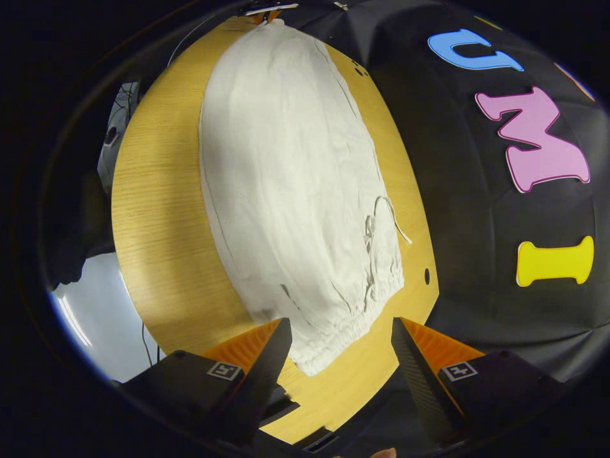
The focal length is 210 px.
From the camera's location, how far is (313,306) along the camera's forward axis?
0.696ft

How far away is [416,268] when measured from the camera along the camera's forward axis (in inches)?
18.84

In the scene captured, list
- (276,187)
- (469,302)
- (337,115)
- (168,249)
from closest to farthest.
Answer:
(168,249), (276,187), (337,115), (469,302)

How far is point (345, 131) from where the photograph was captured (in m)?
0.346

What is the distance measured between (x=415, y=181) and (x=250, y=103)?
62.2 cm

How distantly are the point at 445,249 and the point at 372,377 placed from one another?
1.761 ft

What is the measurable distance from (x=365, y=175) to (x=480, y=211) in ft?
1.366

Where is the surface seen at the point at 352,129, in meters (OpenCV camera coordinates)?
(0.092, -0.238, 0.371)

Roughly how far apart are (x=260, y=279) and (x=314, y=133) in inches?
9.48

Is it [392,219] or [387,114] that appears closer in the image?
[392,219]

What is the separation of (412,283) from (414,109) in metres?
0.678

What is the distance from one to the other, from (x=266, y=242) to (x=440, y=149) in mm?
651

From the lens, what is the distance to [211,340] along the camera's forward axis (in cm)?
13.9

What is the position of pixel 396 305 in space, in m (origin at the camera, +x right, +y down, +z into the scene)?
(0.186, 0.182, 0.368)

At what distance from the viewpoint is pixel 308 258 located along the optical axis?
0.226 metres

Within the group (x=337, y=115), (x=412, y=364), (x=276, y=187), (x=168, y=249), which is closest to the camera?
(x=412, y=364)

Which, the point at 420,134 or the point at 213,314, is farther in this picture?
the point at 420,134

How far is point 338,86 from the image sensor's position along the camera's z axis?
1.270 ft

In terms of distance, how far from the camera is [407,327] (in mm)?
111

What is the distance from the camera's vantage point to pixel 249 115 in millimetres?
199

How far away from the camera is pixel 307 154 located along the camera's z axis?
0.258 meters

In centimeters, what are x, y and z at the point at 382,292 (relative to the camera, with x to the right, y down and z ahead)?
(12.9, 12.2, 31.0)

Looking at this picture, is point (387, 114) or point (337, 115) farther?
point (387, 114)
